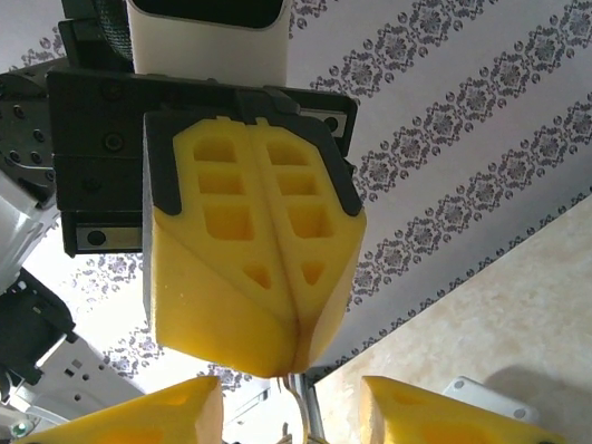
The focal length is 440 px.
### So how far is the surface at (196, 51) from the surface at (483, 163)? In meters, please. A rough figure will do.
0.65 m

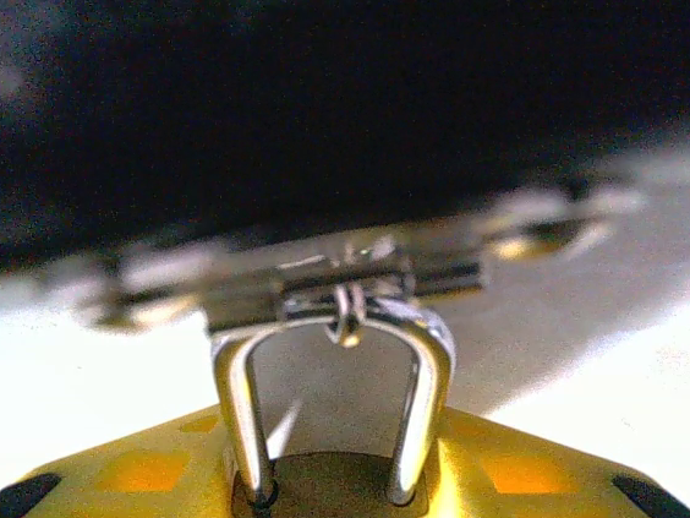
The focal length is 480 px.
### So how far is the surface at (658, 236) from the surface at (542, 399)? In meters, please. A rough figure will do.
0.04 m

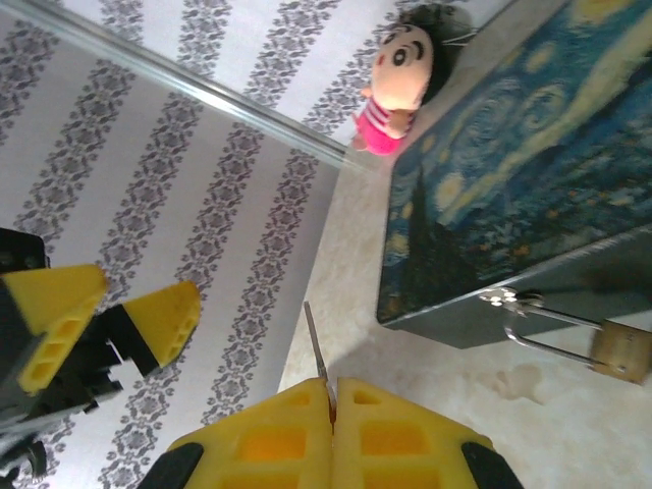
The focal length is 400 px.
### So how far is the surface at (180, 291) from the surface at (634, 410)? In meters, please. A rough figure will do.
0.29 m

